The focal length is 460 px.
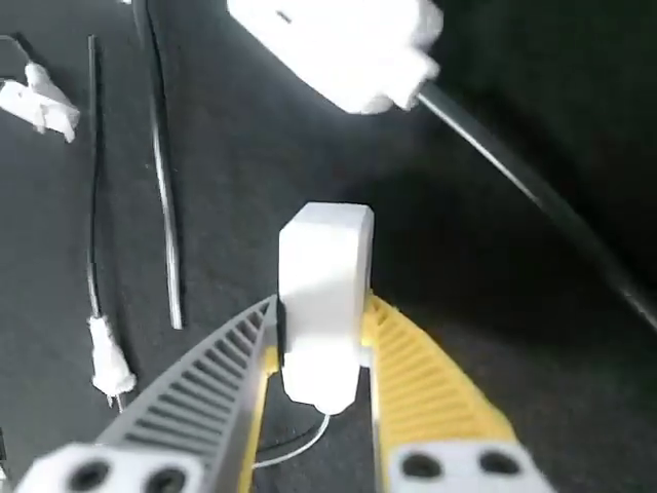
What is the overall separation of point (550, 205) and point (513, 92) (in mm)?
31

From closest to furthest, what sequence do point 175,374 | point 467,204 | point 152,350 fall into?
point 175,374 → point 467,204 → point 152,350

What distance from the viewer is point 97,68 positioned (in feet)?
0.80

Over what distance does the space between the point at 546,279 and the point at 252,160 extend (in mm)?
118

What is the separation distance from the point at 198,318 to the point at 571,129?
19.0cm

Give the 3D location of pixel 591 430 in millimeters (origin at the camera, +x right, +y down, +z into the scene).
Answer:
(74, 51, 131)

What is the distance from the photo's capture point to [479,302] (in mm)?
143

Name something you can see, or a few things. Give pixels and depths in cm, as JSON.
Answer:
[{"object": "white rectangular block", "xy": [325, 289], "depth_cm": 12.5}]

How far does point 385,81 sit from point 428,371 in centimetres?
7.3

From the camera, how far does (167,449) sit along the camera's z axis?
8.2 cm

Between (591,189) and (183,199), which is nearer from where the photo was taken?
(591,189)

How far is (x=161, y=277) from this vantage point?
253 mm

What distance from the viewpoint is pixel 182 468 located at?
0.07 m

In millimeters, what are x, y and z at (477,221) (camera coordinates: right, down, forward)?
(44, -8, 138)

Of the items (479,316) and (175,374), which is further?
(479,316)

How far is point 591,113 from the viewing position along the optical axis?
0.359ft

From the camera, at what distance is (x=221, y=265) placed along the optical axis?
0.712 ft

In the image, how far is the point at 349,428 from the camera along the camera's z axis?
18.4 centimetres
